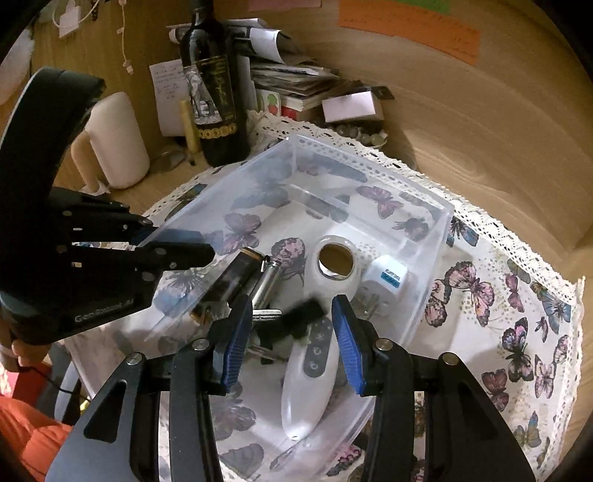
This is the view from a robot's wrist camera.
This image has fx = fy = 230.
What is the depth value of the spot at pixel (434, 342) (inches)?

6.1in.

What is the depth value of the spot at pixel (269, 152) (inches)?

7.3in.

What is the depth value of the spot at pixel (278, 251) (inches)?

8.3in.

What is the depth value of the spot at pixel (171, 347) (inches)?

6.0in.

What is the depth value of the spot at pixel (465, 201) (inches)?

8.8in.

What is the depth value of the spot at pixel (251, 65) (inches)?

9.6in.

